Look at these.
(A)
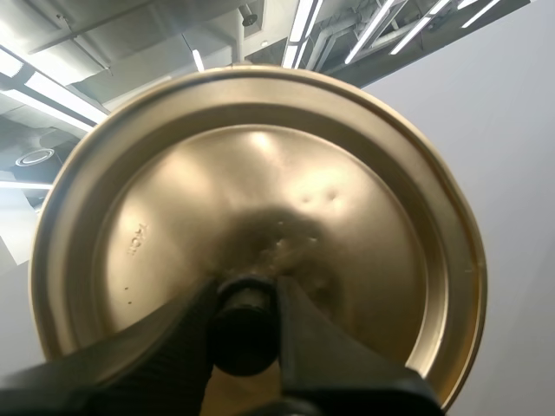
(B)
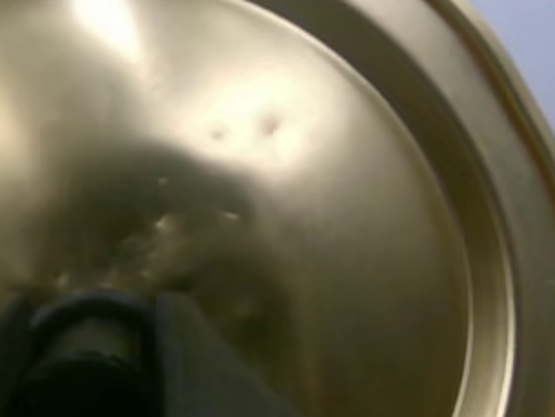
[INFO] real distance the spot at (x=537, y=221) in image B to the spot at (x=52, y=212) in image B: 0.1 m
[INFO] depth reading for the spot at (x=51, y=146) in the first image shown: 3.7 m
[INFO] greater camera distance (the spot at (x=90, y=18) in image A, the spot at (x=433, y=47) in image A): the spot at (x=433, y=47) in image A
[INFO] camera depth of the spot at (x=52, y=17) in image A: 2.7 m
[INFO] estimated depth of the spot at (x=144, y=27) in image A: 3.1 m
